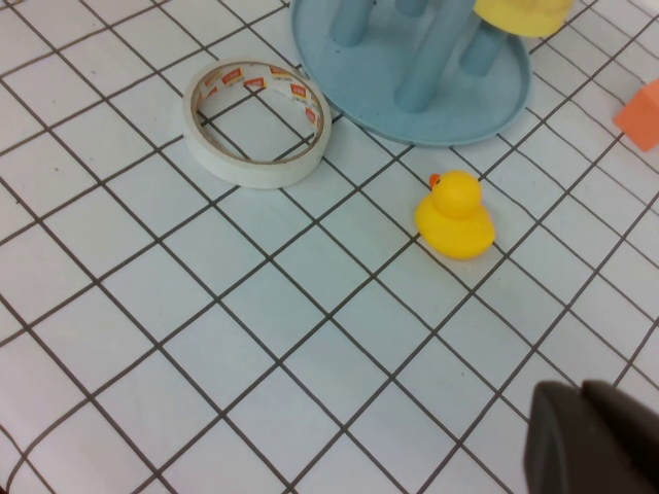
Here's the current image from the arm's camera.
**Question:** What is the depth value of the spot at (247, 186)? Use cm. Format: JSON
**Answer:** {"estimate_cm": 37.2}

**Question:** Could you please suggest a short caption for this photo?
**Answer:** Toy duck and tape on tiles

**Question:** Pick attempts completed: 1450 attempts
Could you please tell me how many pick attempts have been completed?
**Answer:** 1450 pick attempts have been completed.

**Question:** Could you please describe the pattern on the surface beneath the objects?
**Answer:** It is white with a grid of dark lines forming squares.

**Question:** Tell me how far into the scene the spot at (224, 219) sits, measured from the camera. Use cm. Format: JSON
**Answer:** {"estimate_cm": 35.9}

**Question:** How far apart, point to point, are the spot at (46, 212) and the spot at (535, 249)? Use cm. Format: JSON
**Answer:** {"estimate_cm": 29.2}

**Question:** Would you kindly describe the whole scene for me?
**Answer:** A yellow toy duck and a roll of pale tape rest on a white surface marked with a dark grid. Behind them is a round blue base with upright posts and a yellow item near the top edge, and part of an orange object shows at the right. A dark, blurry shape, probably part of the gripper, fills the lower right corner.

